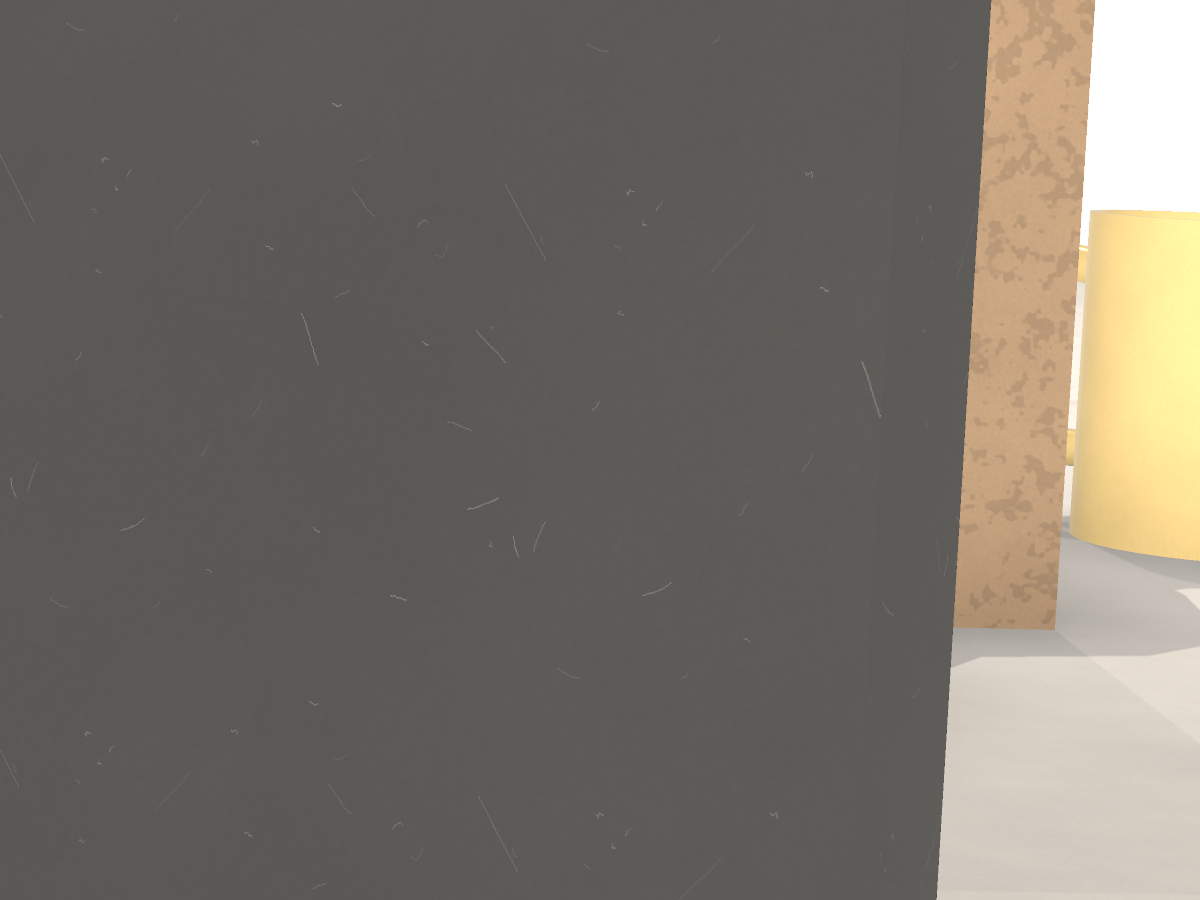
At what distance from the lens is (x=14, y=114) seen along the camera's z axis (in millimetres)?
284

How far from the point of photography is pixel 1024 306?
25.70 inches

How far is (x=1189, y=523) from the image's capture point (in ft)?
2.55

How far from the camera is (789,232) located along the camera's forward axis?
251mm

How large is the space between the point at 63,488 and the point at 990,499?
15.52 inches

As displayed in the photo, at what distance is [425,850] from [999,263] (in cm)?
40.0

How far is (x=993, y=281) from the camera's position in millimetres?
651

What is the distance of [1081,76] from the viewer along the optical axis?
2.128ft

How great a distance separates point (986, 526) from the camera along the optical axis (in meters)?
0.66

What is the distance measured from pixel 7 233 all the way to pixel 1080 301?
5.330 feet

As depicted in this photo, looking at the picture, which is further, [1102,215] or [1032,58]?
[1102,215]

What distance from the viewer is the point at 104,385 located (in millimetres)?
282

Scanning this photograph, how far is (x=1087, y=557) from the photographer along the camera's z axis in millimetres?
774

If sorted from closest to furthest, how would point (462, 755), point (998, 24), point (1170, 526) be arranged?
point (462, 755), point (998, 24), point (1170, 526)

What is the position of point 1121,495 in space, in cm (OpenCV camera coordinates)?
(13.1, 1.1, 78.9)

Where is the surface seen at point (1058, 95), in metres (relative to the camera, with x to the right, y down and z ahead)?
(0.095, -0.073, 0.649)

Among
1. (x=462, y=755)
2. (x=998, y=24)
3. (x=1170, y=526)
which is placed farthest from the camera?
(x=1170, y=526)

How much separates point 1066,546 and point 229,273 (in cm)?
54.0

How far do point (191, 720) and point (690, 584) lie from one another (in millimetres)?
51

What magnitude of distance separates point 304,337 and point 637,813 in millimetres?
50

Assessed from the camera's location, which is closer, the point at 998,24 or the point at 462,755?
the point at 462,755

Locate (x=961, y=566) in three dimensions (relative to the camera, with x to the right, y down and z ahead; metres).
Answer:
(0.076, 0.024, 0.658)

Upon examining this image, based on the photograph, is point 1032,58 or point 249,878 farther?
point 1032,58
